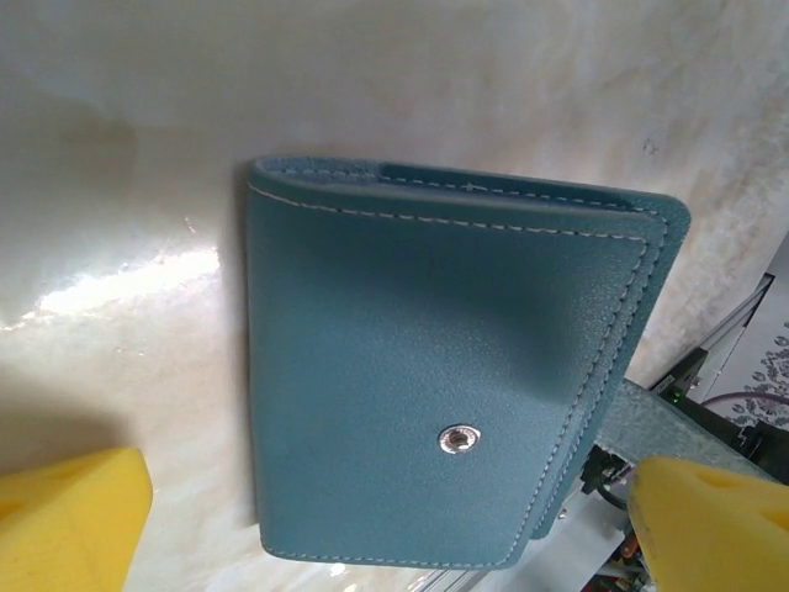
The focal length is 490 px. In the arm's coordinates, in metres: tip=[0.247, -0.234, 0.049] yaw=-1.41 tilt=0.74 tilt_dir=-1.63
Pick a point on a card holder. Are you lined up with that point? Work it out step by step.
Card holder: at (432, 370)
Spot straight below the gripper: (339, 428)
Offset right in the picture ≈ 0.016 m
Offset up in the picture ≈ 0.016 m
Picture right, in the arm's axes = (cos(yaw), sin(yaw)) = (cos(-1.41), sin(-1.41)) = (0.160, -0.987)
Picture up, in the arm's axes = (-sin(yaw), cos(yaw)) = (0.987, 0.160)
Move = offset right × picture right + offset up × picture up = 0.016 × (0.160, -0.987) + 0.016 × (0.987, 0.160) = (0.018, -0.013) m
Target = tip + move = (0.247, -0.234) + (0.018, -0.013) = (0.265, -0.247) m
Length of the move = √(0.018² + (-0.013)²) = 0.022 m
Lined up (within 0.02 m)? 0.022 ≥ 0.02, so no
